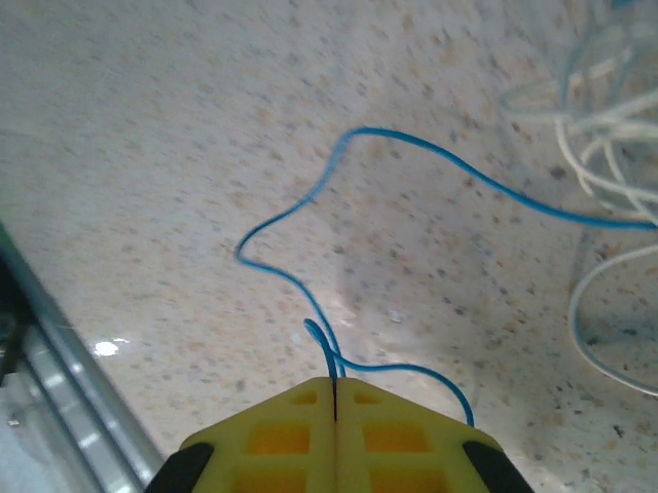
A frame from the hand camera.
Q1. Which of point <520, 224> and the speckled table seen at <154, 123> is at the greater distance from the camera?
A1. The speckled table seen at <154, 123> sits farther back.

